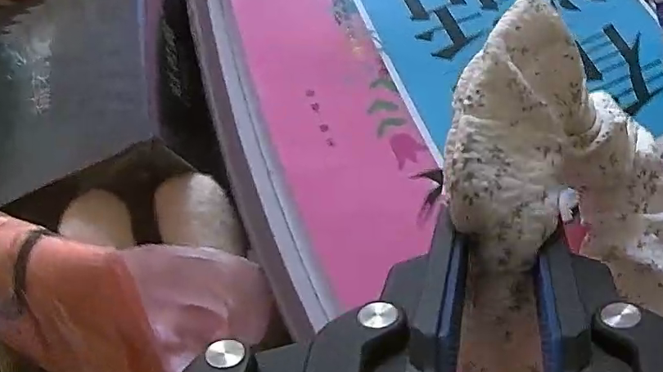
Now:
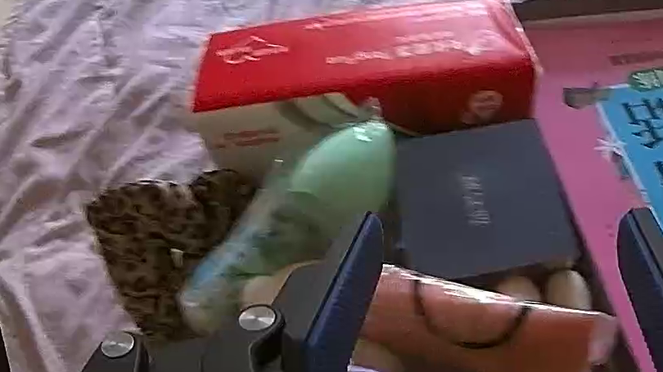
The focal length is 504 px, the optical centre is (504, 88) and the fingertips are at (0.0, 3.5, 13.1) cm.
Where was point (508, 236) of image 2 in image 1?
[70, 127]
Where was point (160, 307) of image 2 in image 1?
out of view
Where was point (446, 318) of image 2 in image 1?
out of view
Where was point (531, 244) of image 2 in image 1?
[91, 134]
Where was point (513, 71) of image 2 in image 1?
out of view
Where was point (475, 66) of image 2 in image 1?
out of view
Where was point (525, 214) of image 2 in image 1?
[99, 85]
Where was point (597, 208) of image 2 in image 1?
[294, 68]
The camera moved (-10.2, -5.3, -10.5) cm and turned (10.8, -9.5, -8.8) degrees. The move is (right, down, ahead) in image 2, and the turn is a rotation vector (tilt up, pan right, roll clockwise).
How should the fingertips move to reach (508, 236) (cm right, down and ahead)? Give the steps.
Same point in image 1: (70, 127)
Lens distortion: too large to triangulate
Depth ≈ 21.5 cm
Right of the camera ≈ 0.2 cm
Down from the camera ≈ 6.5 cm
Offset = (right, down, depth) - fingertips = (0.2, 6.5, 21.5) - (0.0, 3.5, 13.1) = (0.2, 3.0, 8.4) cm
Between the fingers? no
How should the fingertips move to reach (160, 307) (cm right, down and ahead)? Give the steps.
Same point in image 1: out of view, so can't triangulate
Depth ≈ 18.6 cm
Right of the camera ≈ -16.7 cm
Down from the camera ≈ 10.6 cm
Offset = (right, down, depth) - fingertips = (-16.7, 10.6, 18.6) - (0.0, 3.5, 13.1) = (-16.7, 7.1, 5.5) cm
Between the fingers? no
